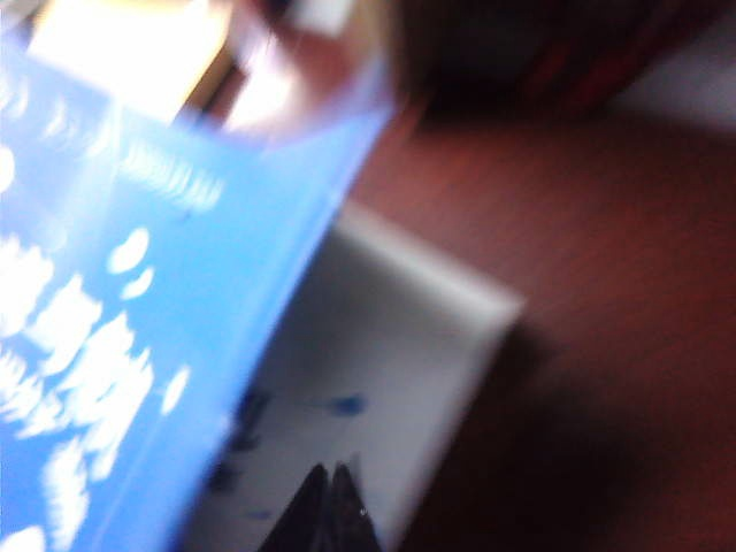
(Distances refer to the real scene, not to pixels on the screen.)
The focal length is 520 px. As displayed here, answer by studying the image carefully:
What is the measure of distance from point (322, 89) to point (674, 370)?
0.185 meters

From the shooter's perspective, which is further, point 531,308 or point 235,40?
point 235,40

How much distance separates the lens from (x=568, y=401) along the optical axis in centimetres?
17.0

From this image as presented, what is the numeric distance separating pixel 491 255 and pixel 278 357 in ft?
0.299

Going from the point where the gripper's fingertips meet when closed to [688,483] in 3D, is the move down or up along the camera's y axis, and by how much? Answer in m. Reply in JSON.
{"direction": "down", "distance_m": 0.024}

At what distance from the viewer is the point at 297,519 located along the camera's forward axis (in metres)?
0.081

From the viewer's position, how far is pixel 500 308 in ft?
0.611

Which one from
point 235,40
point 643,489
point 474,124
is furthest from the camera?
point 235,40

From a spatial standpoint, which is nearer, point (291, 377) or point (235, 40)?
point (291, 377)

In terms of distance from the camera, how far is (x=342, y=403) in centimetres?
19.2

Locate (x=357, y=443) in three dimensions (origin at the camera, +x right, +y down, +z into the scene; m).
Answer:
(-0.006, 0.060, 0.186)

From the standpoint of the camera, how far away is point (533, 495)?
165 millimetres

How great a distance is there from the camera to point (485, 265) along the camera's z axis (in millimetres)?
193

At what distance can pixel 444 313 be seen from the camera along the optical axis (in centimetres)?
19.1

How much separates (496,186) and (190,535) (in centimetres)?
17.3

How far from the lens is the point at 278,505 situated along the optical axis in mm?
188

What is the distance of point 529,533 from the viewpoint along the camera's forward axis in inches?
6.36

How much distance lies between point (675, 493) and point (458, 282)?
9.3 cm

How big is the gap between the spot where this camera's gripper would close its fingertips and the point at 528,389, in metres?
0.099

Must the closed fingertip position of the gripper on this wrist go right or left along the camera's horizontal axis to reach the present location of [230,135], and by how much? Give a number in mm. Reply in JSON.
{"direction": "left", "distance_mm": 61}

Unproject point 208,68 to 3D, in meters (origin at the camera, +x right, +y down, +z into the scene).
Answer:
(-0.083, -0.103, 0.263)

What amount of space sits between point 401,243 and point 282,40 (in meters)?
0.133

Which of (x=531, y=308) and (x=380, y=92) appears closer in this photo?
(x=531, y=308)

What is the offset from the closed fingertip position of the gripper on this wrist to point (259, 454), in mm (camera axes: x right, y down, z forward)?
(-34, 30, 100)

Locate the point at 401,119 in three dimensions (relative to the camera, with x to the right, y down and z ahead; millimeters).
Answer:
(12, -67, 226)

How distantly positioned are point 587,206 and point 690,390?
0.069 metres

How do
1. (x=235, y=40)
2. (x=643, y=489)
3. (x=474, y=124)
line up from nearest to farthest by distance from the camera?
(x=643, y=489)
(x=474, y=124)
(x=235, y=40)
